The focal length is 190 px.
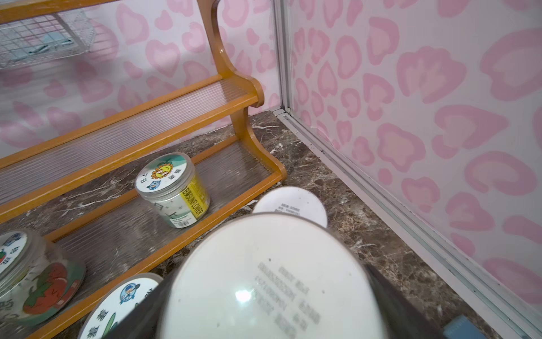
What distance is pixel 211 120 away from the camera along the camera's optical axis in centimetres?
26.9

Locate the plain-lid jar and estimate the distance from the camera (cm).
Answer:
(263, 279), 8.0 cm

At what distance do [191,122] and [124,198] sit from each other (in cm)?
25.5

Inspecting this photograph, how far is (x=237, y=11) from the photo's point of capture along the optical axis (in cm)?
46.9

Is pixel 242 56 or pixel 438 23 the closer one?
pixel 438 23

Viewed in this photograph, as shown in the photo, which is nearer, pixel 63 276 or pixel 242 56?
pixel 63 276

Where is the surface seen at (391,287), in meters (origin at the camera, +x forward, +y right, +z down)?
(0.075, 0.049, 0.043)

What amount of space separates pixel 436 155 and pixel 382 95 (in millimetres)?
125

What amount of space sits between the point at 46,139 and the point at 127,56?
0.866 feet

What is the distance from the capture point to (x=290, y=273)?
3.25 inches

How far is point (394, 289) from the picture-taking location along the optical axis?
7.4 centimetres

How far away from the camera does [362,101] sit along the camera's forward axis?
0.38 m

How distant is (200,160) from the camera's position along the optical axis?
439 mm

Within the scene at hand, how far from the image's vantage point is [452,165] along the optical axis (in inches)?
10.81

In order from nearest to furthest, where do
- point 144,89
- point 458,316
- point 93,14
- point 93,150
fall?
point 458,316, point 93,150, point 93,14, point 144,89

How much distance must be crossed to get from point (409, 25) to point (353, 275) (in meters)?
0.33

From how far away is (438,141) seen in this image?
11.07 inches

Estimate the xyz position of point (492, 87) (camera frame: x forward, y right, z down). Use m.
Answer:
(0.213, 0.252, -0.087)
